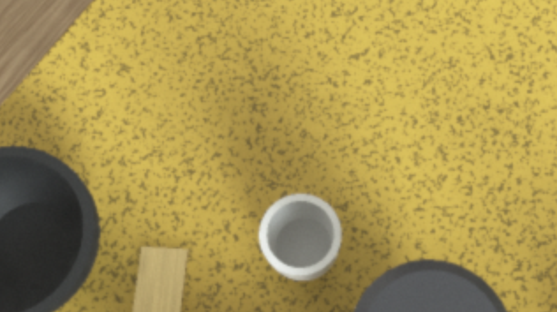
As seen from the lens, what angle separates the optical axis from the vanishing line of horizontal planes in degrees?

74

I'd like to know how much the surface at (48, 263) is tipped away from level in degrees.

0

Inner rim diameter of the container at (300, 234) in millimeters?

31

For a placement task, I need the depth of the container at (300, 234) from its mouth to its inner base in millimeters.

36

